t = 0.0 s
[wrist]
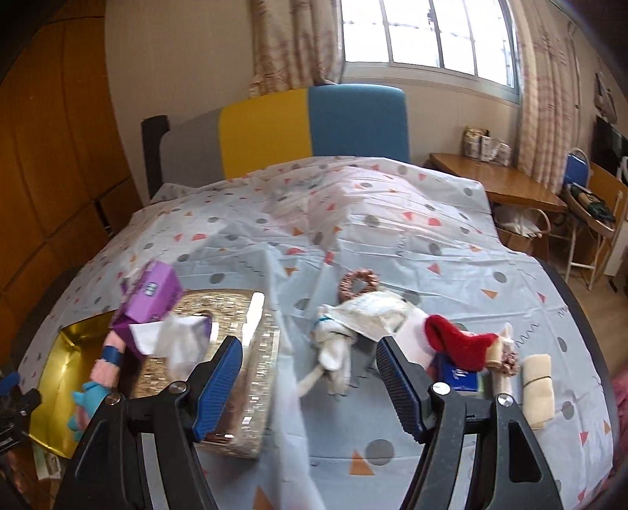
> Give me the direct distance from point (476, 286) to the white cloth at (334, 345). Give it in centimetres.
27.8 cm
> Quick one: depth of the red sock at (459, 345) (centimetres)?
21.5 cm
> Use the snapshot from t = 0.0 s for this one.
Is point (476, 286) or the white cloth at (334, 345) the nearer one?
the white cloth at (334, 345)
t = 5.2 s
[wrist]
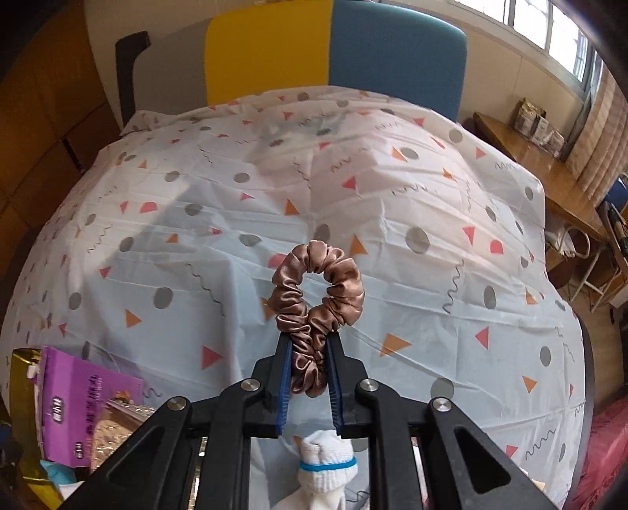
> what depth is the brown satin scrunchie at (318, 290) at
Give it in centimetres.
26.4 cm
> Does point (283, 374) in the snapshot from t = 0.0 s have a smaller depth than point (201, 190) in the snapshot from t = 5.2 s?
yes
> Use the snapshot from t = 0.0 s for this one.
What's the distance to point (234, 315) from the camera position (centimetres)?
23.1 cm
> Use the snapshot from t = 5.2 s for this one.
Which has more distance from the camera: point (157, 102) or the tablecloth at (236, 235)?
point (157, 102)
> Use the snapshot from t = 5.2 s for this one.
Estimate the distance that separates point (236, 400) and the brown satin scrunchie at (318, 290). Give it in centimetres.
20.0 cm
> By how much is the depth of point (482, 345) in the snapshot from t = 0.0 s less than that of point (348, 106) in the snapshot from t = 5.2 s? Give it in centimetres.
21.4 cm
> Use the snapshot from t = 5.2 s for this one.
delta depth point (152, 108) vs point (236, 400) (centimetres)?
51.1 cm
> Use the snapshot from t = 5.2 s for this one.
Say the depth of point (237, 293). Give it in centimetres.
24.7 cm
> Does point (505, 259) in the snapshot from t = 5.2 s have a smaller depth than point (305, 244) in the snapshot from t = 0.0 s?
yes
